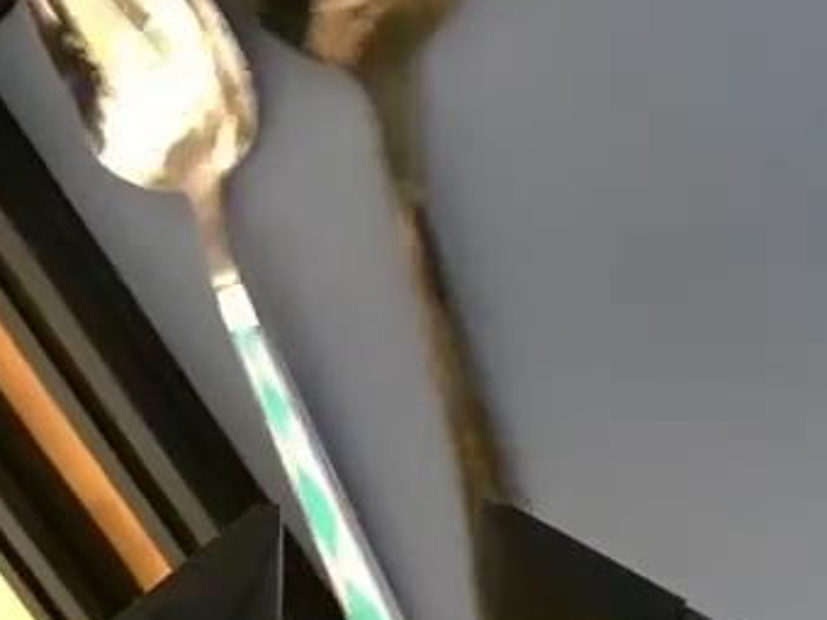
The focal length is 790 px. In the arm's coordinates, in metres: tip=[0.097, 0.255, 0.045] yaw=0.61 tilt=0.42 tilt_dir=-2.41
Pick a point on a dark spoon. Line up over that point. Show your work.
Dark spoon: at (451, 370)
Where the gripper would land: (465, 406)
Offset right in the image ~ -0.003 m
Offset up in the image ~ 0.007 m
Image right, in the arm's axes = (cos(yaw), sin(yaw)) = (cos(0.61), sin(0.61)) = (0.820, 0.573)
Image up, in the arm's axes = (-sin(yaw), cos(yaw)) = (-0.573, 0.820)
Move = offset right * image right + offset up * image up = -0.003 * (0.820, 0.573) + 0.007 * (-0.573, 0.820) = (-0.006, 0.004) m
Target = tip + move = (0.097, 0.255) + (-0.006, 0.004) = (0.091, 0.259) m
Distance to move = sqrt((-0.006)**2 + 0.004**2) = 0.007 m
Lined up to begin with (within 0.02 m)? 0.007 < 0.02, so yes
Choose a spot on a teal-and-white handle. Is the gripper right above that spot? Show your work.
Teal-and-white handle: at (251, 370)
Where the gripper would land: (465, 406)
Offset right in the image ~ -0.042 m
Offset up in the image ~ 0.004 m
Image right, in the arm's axes = (cos(yaw), sin(yaw)) = (cos(0.61), sin(0.61)) = (0.820, 0.573)
Image up, in the arm's axes = (-sin(yaw), cos(yaw)) = (-0.573, 0.820)
Move = offset right * image right + offset up * image up = -0.042 * (0.820, 0.573) + 0.004 * (-0.573, 0.820) = (-0.037, -0.021) m
Target = tip + move = (0.097, 0.255) + (-0.037, -0.021) = (0.060, 0.234) m
Distance to move = sqrt((-0.037)**2 + (-0.021)**2) = 0.043 m
Lined up (within 0.02 m)? 0.043 >= 0.02, so no
